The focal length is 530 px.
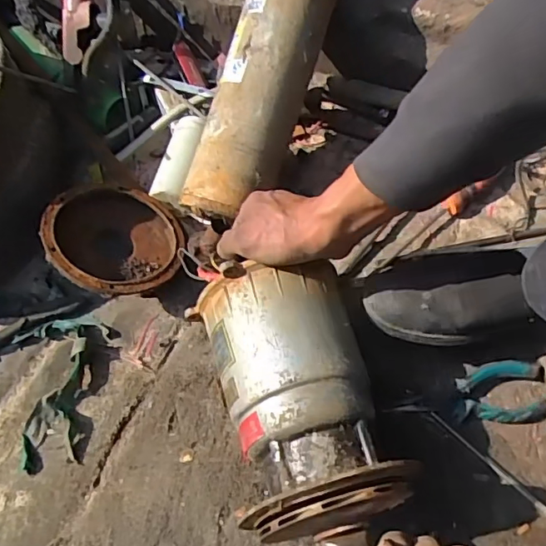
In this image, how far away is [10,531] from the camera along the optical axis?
1.612 feet

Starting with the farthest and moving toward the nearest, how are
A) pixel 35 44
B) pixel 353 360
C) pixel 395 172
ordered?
pixel 35 44
pixel 353 360
pixel 395 172

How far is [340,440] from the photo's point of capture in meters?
0.40

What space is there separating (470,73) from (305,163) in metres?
0.43

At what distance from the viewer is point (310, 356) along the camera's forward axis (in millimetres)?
423

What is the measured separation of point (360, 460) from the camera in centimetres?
40.0

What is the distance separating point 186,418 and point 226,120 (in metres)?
0.32

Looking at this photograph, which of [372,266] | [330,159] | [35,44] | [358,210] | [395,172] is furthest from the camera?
[35,44]

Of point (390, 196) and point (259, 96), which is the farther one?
point (259, 96)

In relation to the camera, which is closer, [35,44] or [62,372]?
[62,372]

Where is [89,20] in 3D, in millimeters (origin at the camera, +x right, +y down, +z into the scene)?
(-241, -332, 701)

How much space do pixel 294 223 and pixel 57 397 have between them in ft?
1.03

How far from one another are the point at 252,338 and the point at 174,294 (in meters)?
0.20

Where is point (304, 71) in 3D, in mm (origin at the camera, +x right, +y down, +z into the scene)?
(35, -228, 603)

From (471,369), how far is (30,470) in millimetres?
452

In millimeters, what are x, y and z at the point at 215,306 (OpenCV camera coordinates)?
(-52, 30, 474)

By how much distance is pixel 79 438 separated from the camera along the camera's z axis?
1.746 ft

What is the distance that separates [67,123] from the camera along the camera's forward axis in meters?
0.70

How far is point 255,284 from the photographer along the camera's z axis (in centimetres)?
45.9

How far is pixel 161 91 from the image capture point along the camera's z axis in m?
0.73

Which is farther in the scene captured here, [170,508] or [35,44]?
[35,44]

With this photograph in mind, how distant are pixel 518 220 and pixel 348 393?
1.200 ft

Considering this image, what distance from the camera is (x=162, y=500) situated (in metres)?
0.50
